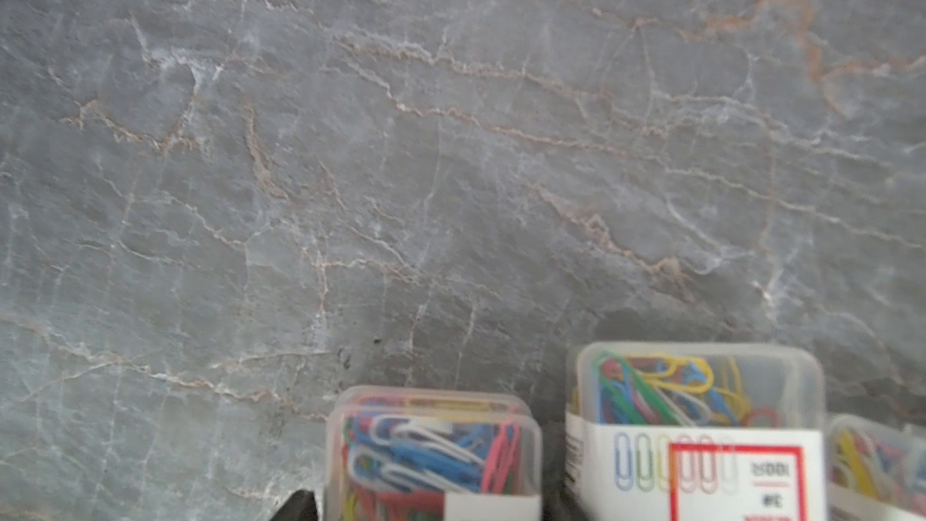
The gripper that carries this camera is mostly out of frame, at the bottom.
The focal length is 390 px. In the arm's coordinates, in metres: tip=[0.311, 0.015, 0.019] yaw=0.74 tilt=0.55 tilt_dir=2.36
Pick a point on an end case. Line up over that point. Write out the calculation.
End case: pixel (421, 450)
Spot straight below the gripper: (431, 504)
Error right in the picture ≈ -0.002 m
Error up in the picture ≈ 0.017 m
Picture right, in the arm's axes = (cos(yaw), sin(yaw)) = (cos(0.74), sin(0.74)) = (0.738, 0.674)
Picture up, in the arm's axes = (-sin(yaw), cos(yaw)) = (-0.674, 0.738)
Move = error right · picture right + error up · picture up = -0.002 · (0.738, 0.674) + 0.017 · (-0.674, 0.738) = (-0.013, 0.011) m
New position = tip + move = (0.311, 0.015) + (-0.013, 0.011) = (0.298, 0.026) m
Length of the move = √((-0.013)² + 0.011²) = 0.017 m
Already lined up (within 0.02 m)? 0.017 < 0.02, so yes
